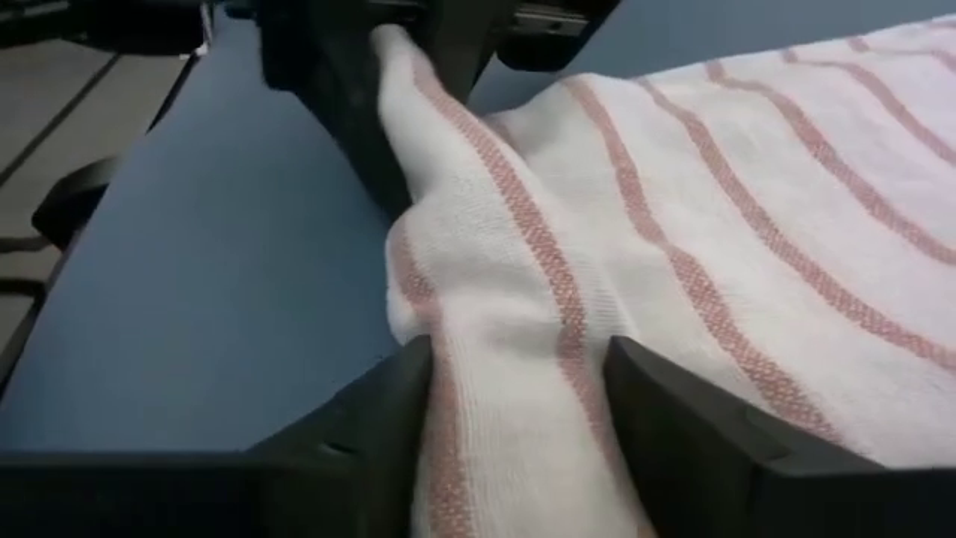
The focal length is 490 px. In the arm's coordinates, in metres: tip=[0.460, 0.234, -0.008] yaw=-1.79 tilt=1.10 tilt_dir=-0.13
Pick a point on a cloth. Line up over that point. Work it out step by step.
Cloth: pixel (698, 208)
Going straight down, the gripper lands at: (527, 353)
Error right in the picture ≈ 0.057 m
Error up in the picture ≈ 0.059 m
Picture right, in the arm's axes = (cos(yaw), sin(yaw)) = (cos(-1.79), sin(-1.79)) = (-0.217, -0.976)
Picture up, in the arm's axes = (-sin(yaw), cos(yaw)) = (0.976, -0.217)
Move = error right × picture right + error up × picture up = 0.057 × (-0.217, -0.976) + 0.059 × (0.976, -0.217) = (0.045, -0.068) m
New position = tip + move = (0.460, 0.234) + (0.045, -0.068) = (0.505, 0.166) m
Distance to move = √(0.045² + (-0.068)²) = 0.082 m
Lined up before moving (within 0.02 m)? 0.082 ≥ 0.02, so no
